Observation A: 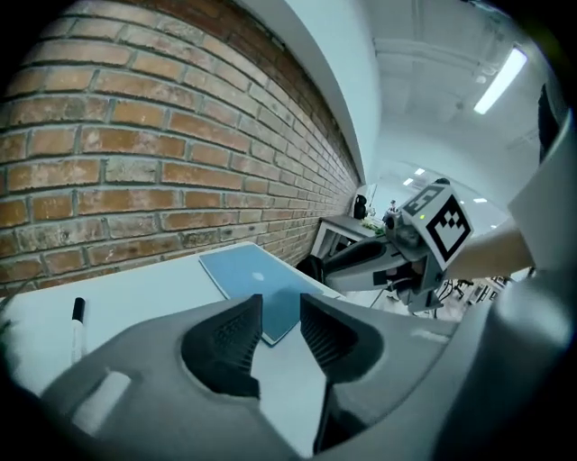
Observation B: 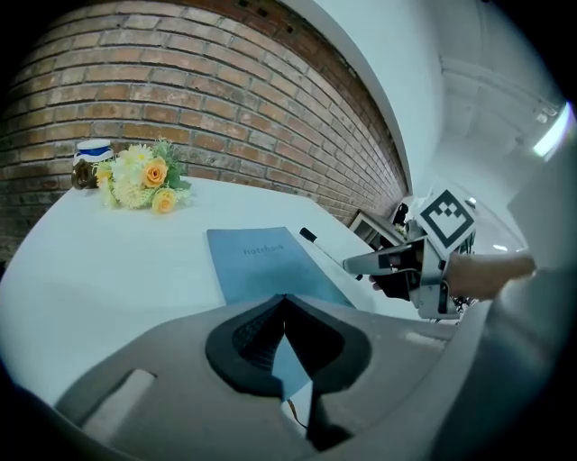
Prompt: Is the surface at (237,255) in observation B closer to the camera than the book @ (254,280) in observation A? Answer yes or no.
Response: yes

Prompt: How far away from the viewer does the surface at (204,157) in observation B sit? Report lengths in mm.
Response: 409

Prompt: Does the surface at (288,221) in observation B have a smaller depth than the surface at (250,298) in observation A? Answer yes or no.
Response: no

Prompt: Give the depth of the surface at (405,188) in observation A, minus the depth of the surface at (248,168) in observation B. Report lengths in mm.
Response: 2132

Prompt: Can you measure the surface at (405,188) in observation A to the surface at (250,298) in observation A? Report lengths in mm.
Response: 4062

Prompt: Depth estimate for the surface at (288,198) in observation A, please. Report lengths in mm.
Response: 677

